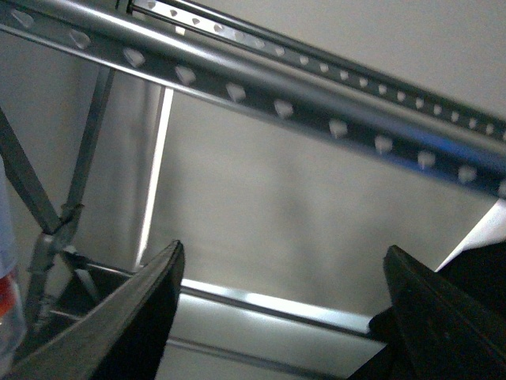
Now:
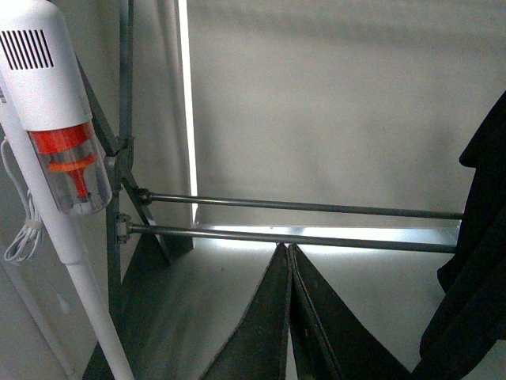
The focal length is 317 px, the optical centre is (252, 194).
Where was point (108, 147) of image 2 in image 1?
[45, 226]
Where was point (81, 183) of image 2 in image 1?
out of view
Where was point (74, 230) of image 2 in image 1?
out of view
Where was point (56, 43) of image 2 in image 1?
out of view
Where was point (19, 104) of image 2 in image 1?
out of view
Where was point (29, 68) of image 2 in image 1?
out of view
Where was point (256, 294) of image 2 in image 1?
on the gripper
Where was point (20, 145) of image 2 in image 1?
out of view
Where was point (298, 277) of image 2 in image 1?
on the gripper
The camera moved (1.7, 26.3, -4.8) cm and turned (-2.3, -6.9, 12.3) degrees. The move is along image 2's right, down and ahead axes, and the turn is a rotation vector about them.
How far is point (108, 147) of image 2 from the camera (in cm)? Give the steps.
In image 1: (45, 226)
Lens distortion: small
Corrected for the turn = (45, 226) rotated by (2.3, 6.9, -12.3) degrees = (106, 248)
Shift in y = 248 - 147 = 101 px
Pixels from centre = 248 - 194 = 54 px
Depth = (focal length * move down - pixels from centre * move ahead) / shift = (317 * 26.3 - 54 * (-4.8)) / 101 = (8337.1 - (-259.2)) / 101 = 8596.3 / 101 = 85.1 cm
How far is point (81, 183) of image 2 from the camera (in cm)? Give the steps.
In image 1: out of view, so can't triangulate
Depth ≈ 54.0 cm
